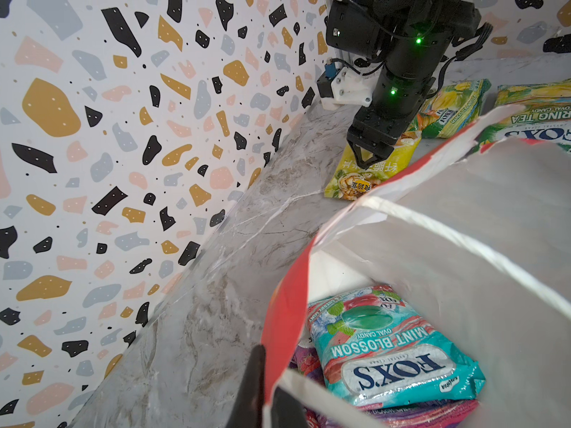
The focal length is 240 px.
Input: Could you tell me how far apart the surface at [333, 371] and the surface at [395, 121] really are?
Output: ~295 millimetres
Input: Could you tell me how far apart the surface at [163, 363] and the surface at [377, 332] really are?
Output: ~390 millimetres
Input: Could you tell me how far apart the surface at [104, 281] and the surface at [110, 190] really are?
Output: ~159 millimetres
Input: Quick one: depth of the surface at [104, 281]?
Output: ~415 millimetres
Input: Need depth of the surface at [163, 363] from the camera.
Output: ~407 millimetres
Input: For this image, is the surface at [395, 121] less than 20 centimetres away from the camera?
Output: No
